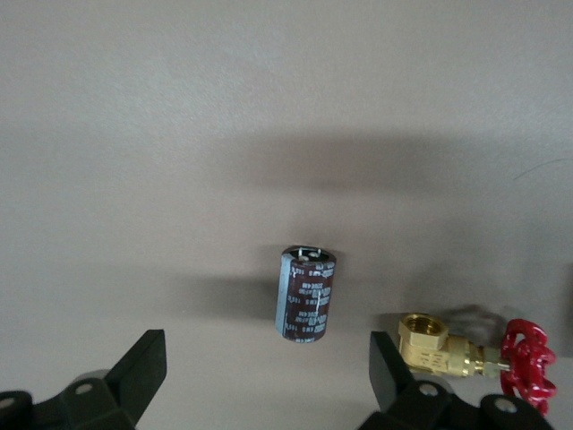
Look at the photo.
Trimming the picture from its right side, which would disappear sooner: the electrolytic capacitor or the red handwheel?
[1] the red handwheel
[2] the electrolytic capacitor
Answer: 1
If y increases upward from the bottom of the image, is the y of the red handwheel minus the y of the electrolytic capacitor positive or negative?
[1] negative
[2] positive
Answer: 1
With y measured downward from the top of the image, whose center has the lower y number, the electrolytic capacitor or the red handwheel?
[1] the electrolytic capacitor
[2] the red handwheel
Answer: 1
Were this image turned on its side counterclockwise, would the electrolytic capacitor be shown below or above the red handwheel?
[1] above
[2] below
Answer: 2
